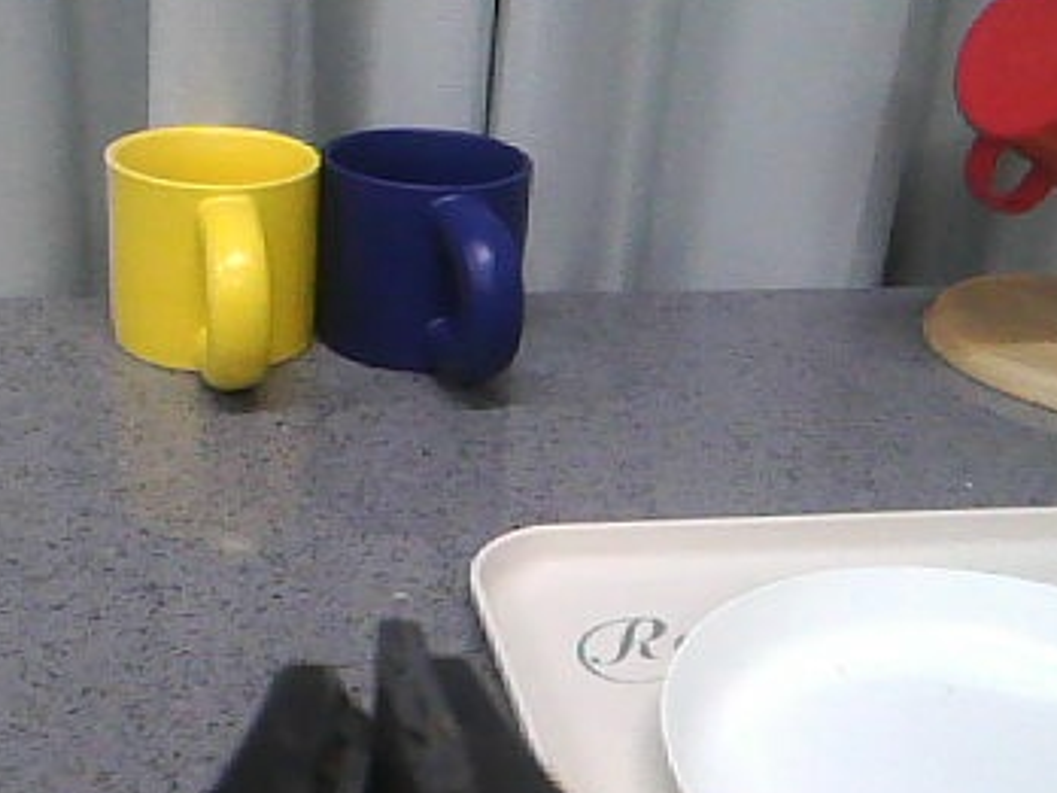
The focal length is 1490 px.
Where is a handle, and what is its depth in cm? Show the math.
Position in the image: (232, 232)
Opposite edges: (232, 195), (236, 387)
Apparent span = √((236 - 232)² + (387 - 195)²) = 192 px
Actual span ≈ 7.4 cm
Depth = focal length · actual span / apparent span = 1490 · 7.4 / 192 = 57.4 cm
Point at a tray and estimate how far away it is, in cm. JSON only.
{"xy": [584, 603], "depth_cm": 47.0}
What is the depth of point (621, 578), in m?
0.484
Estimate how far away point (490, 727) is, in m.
0.105
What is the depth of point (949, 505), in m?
0.542
